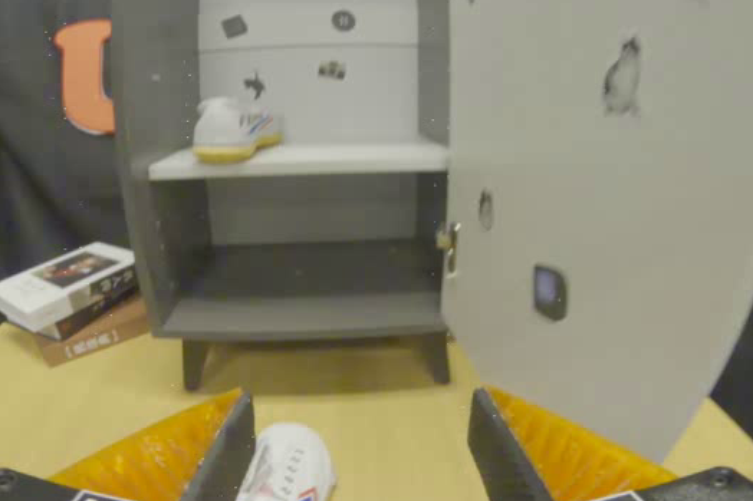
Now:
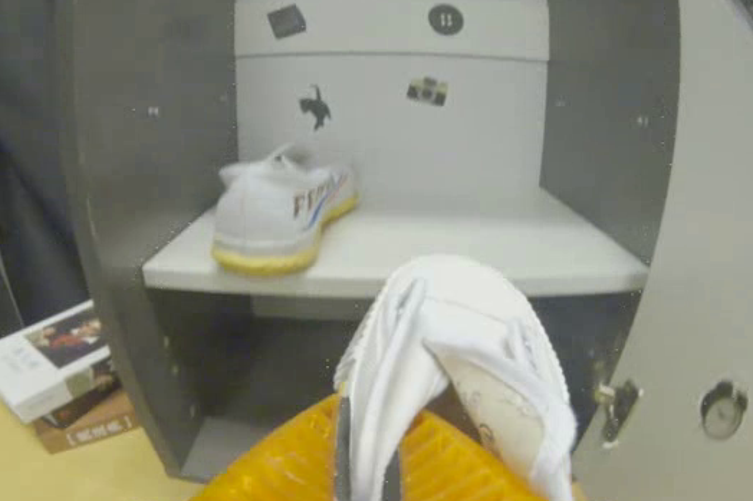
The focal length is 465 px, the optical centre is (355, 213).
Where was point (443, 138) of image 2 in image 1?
[344, 102]
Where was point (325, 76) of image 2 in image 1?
[261, 63]
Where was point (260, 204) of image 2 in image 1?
[220, 119]
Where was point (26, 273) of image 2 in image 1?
[15, 242]
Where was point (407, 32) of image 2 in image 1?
[316, 30]
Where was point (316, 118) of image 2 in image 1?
[255, 92]
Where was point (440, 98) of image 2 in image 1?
[341, 74]
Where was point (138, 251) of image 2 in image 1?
[146, 161]
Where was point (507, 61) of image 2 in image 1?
[388, 46]
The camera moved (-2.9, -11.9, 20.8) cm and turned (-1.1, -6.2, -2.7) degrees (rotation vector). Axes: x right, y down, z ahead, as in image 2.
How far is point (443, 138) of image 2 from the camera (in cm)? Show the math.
In image 1: (344, 102)
Lens distortion: too large to triangulate
Depth: about 49.8 cm
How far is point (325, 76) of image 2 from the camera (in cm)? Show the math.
In image 1: (261, 63)
Lens distortion: too large to triangulate
Depth: about 48.0 cm
